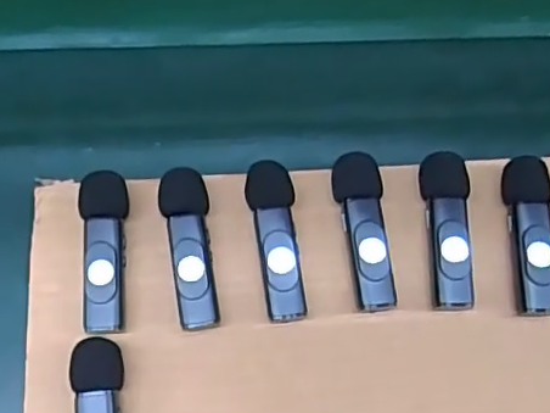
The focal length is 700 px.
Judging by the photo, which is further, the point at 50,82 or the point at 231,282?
the point at 50,82

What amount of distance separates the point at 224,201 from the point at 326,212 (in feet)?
0.142

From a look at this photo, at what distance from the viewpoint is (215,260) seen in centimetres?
28.8

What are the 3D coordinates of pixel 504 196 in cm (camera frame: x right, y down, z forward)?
(9.5, -0.4, 29.5)

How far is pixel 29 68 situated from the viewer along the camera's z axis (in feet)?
1.039

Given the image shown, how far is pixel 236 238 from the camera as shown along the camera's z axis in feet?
0.954

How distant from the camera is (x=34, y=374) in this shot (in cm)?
26.8

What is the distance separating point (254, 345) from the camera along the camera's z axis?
10.95 inches

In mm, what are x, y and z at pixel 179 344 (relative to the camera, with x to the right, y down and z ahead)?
(-38, 55, 277)

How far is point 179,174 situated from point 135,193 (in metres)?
0.021

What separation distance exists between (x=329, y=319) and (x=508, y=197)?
90 millimetres

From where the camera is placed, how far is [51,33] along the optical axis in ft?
1.101

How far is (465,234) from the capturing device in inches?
11.08

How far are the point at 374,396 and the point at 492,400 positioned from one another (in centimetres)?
4.6

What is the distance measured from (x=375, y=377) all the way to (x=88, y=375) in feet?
0.363

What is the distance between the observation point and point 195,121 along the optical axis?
12.33 inches

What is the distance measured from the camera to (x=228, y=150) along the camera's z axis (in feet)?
1.009

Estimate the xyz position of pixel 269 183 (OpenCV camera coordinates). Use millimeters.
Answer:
(-2, -9, 286)

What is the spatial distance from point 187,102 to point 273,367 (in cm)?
12.4

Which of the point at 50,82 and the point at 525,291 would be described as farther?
the point at 50,82
